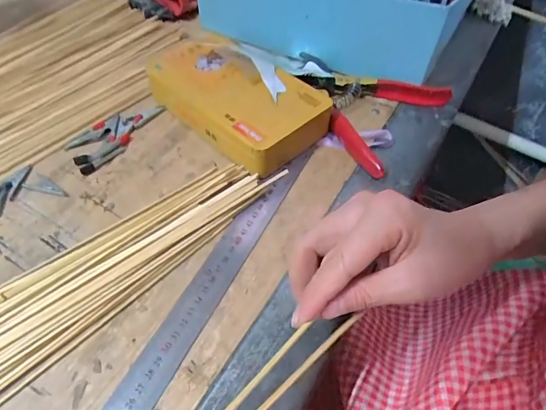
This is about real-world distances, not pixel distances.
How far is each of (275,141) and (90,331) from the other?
0.689 ft

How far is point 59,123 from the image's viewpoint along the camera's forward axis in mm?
402

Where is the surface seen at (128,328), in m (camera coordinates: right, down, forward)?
(-0.105, 0.090, 0.275)

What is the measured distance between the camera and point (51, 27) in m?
0.49

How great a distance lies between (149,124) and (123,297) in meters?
0.20

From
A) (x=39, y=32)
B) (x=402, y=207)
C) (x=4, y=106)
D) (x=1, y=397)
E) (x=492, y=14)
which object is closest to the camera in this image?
(x=402, y=207)

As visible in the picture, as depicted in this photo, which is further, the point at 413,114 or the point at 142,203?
the point at 413,114

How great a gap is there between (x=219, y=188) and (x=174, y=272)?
0.09 m

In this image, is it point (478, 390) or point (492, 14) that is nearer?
point (478, 390)

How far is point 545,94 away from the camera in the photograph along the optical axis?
0.89 meters

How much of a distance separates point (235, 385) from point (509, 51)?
0.94 metres

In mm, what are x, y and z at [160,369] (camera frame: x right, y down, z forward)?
(-77, 112, 259)

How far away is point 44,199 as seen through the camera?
1.118ft

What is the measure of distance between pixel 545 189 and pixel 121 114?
0.39 meters

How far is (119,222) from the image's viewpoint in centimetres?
32.8

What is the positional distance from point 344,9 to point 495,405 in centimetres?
41.9

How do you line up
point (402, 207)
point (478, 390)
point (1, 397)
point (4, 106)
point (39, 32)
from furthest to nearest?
1. point (39, 32)
2. point (4, 106)
3. point (478, 390)
4. point (1, 397)
5. point (402, 207)

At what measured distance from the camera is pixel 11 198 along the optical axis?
1.109 ft

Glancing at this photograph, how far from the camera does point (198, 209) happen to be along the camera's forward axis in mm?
329

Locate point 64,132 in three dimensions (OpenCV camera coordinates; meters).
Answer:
(-0.217, -0.075, 0.396)

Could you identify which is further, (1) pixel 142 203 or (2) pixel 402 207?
(1) pixel 142 203

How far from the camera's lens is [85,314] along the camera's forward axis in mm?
275

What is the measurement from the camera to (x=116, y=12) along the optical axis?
523 millimetres
